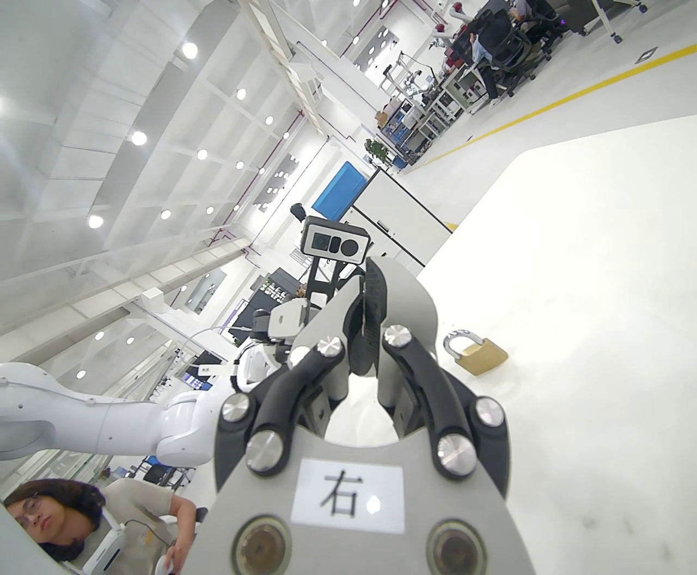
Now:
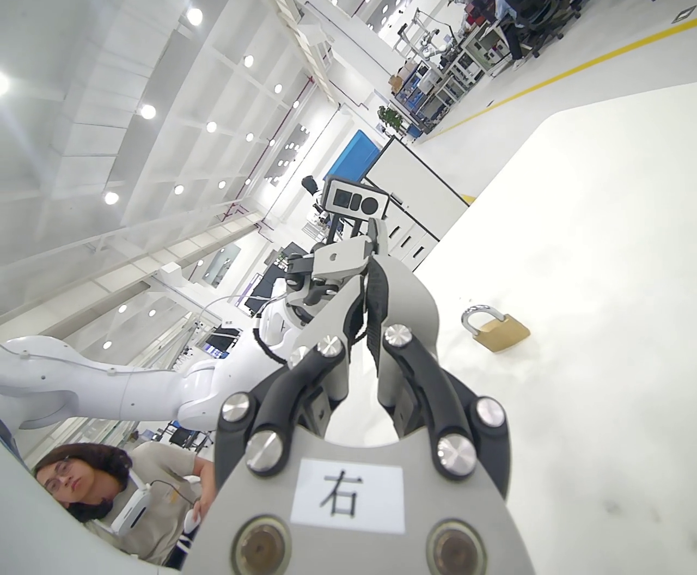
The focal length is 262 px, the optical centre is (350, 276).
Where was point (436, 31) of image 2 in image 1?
[419, 72]
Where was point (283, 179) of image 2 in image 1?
[272, 206]
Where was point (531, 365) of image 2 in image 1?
[511, 388]
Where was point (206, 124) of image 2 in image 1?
[197, 152]
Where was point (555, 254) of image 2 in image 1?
[529, 279]
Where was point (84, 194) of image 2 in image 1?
[67, 217]
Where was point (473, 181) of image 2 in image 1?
[455, 209]
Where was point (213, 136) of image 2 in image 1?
[203, 163]
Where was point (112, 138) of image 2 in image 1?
[100, 162]
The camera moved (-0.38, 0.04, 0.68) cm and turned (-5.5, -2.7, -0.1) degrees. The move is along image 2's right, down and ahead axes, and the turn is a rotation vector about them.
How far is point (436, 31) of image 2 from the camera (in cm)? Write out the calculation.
In image 1: (419, 72)
Lens distortion: too large to triangulate
Depth ~ 415.5 cm
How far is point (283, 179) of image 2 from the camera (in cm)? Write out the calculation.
In image 1: (272, 206)
Lens distortion: small
With the camera's turn undone = (272, 206) rotated by (5.5, 2.7, 0.1) degrees = (283, 179)
Disparity in x = 283 - 283 = 0 px, too small to triangulate
Depth ~ 550.2 cm
